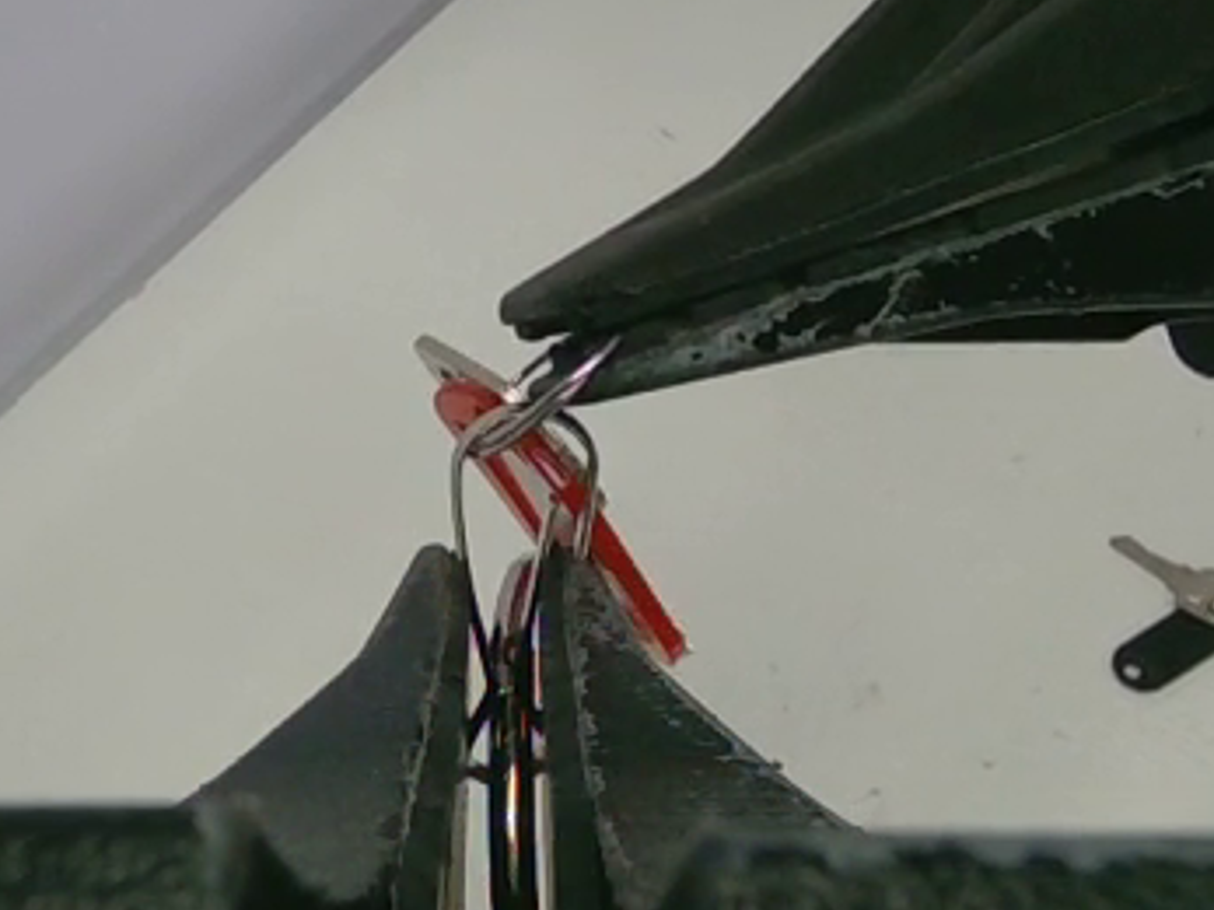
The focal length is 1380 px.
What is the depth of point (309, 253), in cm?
76.4
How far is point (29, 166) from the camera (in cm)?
72.6
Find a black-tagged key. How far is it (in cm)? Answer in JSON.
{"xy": [1177, 645], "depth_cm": 52.0}
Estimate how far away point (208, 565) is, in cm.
64.6
